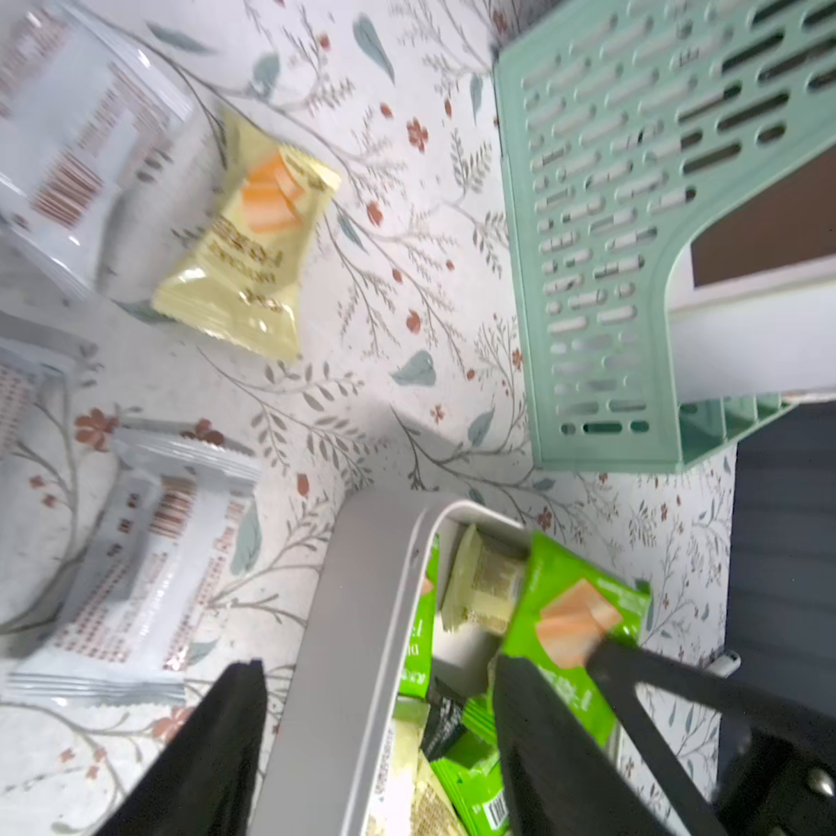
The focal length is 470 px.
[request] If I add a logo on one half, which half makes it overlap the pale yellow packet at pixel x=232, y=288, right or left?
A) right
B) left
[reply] B
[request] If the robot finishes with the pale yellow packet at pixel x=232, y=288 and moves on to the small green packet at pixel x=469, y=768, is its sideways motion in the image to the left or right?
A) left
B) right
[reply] B
